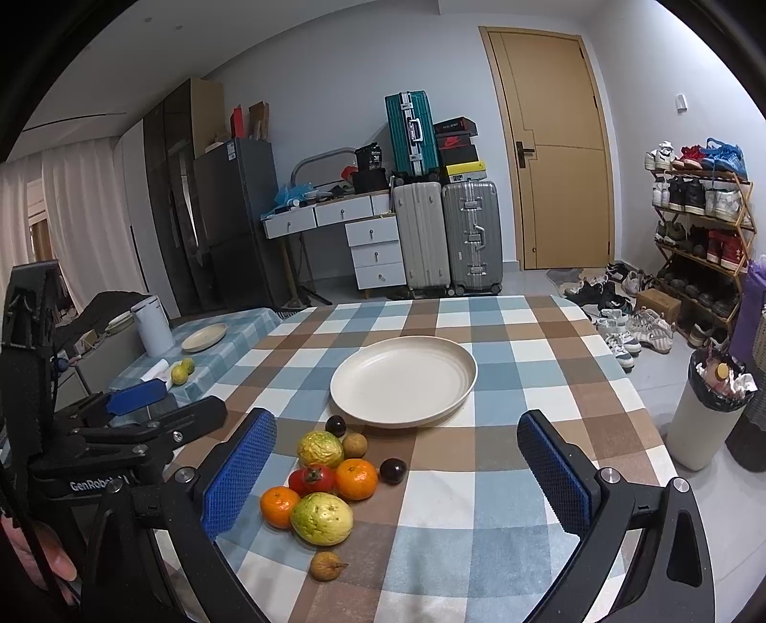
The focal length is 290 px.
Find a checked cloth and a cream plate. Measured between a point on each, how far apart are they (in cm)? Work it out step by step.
Checked cloth: at (464, 541), depth ~ 19.4 cm
Cream plate: at (416, 379), depth ~ 41.0 cm
Offset across the image ~ 11.0 cm
Depth offset = 41.0 - 19.4 = 21.6 cm
Total distance = sqrt(offset across the image**2 + depth offset**2) = sqrt(11.0**2 + 21.6**2) = 24.2 cm
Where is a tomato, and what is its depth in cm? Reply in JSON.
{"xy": [315, 478], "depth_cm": 22.3}
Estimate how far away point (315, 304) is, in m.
2.158
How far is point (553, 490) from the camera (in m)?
0.074
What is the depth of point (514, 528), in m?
0.194
